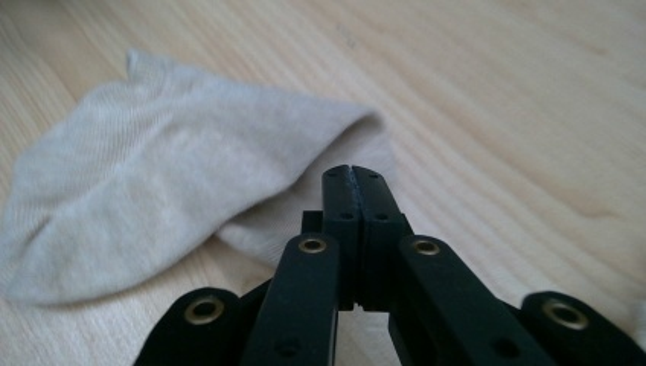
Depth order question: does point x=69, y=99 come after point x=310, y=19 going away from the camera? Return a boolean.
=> False
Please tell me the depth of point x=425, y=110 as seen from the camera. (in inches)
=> 5.9 inches
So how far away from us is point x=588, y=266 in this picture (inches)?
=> 4.8 inches
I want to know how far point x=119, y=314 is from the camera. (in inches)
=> 3.7 inches
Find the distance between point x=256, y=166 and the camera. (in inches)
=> 4.6 inches
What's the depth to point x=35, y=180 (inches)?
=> 4.4 inches
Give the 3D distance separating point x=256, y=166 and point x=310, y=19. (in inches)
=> 3.8 inches
